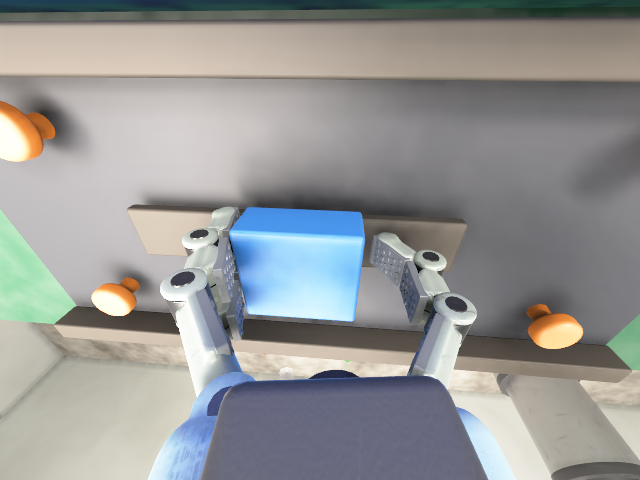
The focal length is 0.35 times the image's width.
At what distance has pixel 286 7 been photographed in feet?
0.360

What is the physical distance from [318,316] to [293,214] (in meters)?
0.057

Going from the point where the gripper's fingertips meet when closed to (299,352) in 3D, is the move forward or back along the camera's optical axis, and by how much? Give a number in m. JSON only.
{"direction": "forward", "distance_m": 0.053}

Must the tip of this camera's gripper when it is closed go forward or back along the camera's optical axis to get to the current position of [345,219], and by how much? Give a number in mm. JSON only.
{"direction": "back", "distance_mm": 30}

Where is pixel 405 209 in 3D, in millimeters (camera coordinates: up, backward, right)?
(18, -146, 51)

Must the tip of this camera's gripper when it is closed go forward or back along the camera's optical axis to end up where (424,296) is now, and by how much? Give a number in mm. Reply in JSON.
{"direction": "back", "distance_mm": 48}

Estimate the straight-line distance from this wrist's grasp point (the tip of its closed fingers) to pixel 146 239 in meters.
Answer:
0.111

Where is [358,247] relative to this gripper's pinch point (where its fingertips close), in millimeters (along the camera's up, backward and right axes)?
(-2, 41, 18)

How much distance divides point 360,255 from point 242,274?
2.28 inches

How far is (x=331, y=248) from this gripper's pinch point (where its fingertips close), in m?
0.040

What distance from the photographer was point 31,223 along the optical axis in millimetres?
176

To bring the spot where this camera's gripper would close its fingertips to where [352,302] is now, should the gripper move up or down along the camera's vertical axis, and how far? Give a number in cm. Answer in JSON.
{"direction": "down", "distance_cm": 3.0}

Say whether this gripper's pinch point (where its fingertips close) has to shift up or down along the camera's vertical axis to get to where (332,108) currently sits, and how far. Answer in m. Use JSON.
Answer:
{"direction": "up", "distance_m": 0.066}

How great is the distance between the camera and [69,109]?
5.13 inches

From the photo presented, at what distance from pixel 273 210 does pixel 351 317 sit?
0.228 feet

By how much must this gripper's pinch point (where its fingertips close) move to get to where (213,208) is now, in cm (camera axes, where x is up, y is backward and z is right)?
(2.0, -0.1, -6.2)

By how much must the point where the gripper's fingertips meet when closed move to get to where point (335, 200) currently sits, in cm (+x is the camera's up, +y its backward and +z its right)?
(2.5, -0.1, 1.1)

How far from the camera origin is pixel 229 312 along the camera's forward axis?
0.107m

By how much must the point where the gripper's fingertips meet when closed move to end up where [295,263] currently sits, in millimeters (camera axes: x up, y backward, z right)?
(-9, 33, -10)

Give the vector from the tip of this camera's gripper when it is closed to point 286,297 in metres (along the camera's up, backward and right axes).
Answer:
(-0.028, 0.021, -0.015)
